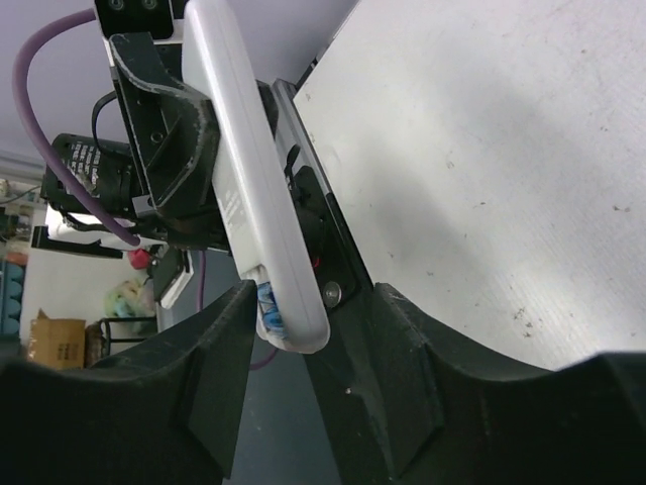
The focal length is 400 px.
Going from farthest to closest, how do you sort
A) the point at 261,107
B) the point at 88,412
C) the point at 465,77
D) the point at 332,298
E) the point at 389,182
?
the point at 332,298, the point at 389,182, the point at 465,77, the point at 261,107, the point at 88,412

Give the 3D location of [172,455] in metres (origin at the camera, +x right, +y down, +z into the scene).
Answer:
(-0.025, 0.036, 0.067)

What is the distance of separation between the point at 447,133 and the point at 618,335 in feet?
0.72

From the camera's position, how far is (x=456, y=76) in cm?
38.2

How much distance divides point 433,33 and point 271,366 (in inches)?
17.71

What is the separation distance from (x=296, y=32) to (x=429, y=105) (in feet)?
0.98

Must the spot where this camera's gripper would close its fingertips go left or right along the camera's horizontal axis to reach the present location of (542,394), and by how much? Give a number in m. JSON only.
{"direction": "right", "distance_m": 0.027}

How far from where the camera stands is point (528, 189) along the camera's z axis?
1.030 feet

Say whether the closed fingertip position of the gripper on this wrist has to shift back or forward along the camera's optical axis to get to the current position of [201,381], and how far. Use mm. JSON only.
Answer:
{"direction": "back", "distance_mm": 70}

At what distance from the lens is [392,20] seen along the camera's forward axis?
462 millimetres

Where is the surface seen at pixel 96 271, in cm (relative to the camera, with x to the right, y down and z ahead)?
(-142.1, 19.1, 249.7)

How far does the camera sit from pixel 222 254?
699 mm

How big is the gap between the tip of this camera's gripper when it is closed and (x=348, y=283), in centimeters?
29.5

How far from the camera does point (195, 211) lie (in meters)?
0.21

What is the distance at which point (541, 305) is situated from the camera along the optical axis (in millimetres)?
294

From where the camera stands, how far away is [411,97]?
0.42 metres

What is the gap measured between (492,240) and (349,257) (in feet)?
0.54

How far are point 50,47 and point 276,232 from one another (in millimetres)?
561

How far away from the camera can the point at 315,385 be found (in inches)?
18.41

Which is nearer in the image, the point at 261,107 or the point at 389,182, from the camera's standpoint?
the point at 261,107

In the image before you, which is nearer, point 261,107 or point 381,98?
point 261,107

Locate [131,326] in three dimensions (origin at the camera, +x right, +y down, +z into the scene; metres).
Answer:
(-1.057, 0.479, 2.206)

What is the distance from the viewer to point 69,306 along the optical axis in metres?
2.27

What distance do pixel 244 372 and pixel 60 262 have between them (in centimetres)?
280.7

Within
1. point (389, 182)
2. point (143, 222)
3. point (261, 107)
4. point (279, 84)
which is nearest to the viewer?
point (261, 107)

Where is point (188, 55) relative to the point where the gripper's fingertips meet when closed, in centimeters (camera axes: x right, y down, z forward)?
(-4.9, -9.1, 0.4)
